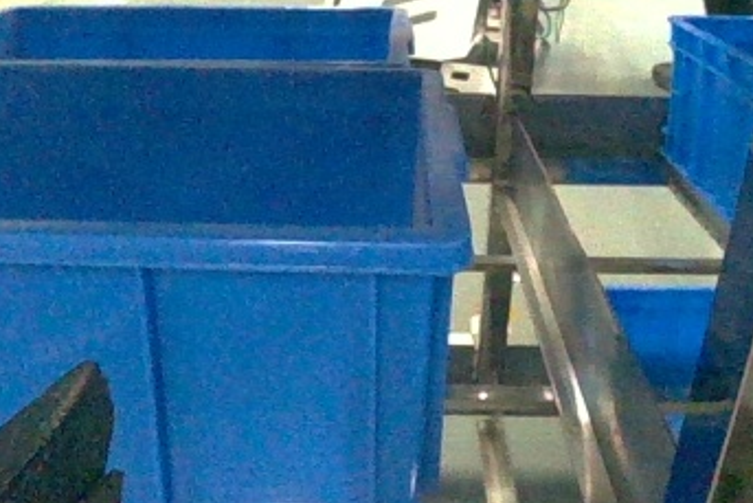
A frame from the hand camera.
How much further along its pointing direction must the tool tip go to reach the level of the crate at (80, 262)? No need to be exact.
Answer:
That'd be 22 cm.
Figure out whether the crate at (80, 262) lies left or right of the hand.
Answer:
Left, judging by the image.
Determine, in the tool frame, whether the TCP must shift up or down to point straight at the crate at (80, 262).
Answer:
It's down.
